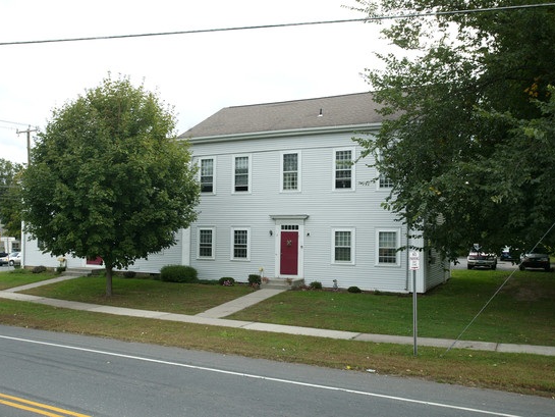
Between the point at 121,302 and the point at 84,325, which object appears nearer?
the point at 84,325

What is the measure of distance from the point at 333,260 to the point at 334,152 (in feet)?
15.3

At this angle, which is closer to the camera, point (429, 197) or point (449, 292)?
point (429, 197)

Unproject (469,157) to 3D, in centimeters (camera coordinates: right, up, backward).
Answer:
(549, 146, -1358)

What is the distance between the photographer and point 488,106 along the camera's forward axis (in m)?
15.3

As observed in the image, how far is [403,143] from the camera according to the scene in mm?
14669

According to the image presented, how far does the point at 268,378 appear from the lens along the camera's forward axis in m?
7.95

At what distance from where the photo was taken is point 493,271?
29915 millimetres

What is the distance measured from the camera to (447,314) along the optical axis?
595 inches

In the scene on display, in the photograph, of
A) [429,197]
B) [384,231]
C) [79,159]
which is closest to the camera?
[429,197]

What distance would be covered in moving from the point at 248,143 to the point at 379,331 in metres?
12.1

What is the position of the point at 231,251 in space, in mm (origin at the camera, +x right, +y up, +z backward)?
(-2176, -2025, -22148)

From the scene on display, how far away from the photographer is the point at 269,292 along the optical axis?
19.3 meters

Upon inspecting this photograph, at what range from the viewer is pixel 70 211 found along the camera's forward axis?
16029 millimetres

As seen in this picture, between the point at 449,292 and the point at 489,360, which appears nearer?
the point at 489,360

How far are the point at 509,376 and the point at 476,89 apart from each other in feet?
30.7

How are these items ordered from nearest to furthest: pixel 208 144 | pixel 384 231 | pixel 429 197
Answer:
pixel 429 197 → pixel 384 231 → pixel 208 144

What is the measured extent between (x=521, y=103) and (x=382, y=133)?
5.17 meters

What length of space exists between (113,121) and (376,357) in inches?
513

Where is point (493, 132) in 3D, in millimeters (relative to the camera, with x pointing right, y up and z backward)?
(6771, 2398, -14934)

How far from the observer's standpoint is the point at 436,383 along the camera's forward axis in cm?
796

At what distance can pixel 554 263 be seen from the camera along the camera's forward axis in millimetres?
40241

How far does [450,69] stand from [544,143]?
484cm
